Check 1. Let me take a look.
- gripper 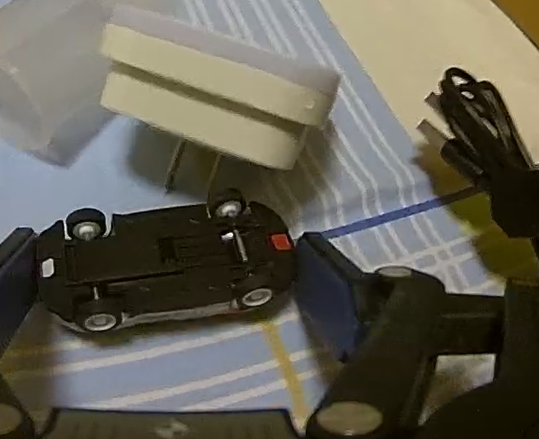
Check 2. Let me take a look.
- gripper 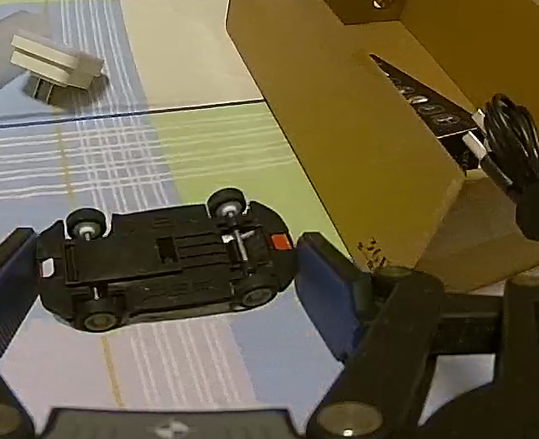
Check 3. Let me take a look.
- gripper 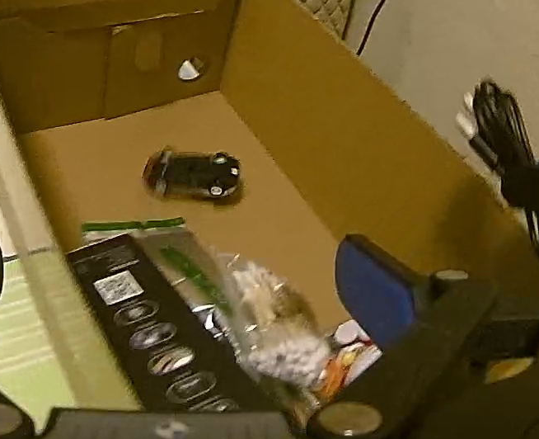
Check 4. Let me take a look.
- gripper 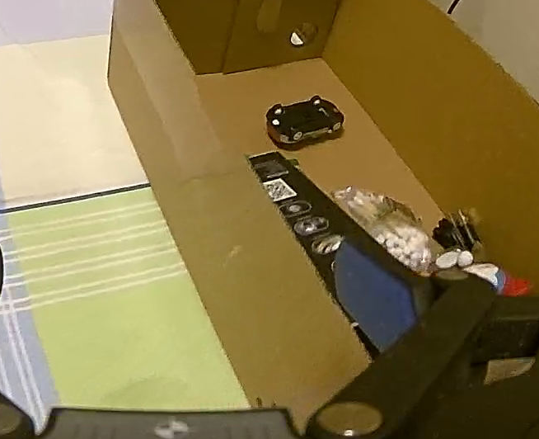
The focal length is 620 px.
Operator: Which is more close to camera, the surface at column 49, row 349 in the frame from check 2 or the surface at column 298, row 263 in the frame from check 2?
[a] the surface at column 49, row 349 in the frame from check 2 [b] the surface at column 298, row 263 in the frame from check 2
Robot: [b]
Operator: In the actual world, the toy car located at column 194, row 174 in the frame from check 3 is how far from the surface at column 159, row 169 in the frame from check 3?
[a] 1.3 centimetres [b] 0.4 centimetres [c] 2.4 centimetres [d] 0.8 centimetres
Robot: [c]
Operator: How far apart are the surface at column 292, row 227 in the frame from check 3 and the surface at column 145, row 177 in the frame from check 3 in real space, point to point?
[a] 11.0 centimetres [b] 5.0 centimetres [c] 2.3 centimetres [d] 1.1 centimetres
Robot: [a]
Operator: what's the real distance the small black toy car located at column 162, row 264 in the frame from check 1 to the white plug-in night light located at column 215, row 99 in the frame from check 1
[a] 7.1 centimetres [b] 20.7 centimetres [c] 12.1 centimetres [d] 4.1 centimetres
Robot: [d]
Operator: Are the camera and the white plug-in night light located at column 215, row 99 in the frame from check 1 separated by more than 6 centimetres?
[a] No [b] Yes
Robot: [b]
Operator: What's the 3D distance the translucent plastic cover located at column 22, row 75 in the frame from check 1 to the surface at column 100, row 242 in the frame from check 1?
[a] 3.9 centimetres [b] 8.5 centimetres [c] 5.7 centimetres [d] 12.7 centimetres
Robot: [c]
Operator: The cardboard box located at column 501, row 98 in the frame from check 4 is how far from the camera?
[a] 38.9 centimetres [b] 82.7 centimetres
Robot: [a]
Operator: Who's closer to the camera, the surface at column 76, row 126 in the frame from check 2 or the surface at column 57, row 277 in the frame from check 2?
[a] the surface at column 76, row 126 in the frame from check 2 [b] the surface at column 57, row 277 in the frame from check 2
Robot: [b]
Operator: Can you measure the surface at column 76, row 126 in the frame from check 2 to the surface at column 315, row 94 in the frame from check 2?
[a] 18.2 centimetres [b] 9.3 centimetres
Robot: [a]
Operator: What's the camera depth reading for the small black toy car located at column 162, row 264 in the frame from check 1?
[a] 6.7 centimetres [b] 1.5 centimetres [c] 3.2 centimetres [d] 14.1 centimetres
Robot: [d]
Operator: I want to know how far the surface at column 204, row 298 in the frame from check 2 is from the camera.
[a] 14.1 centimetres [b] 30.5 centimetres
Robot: [a]
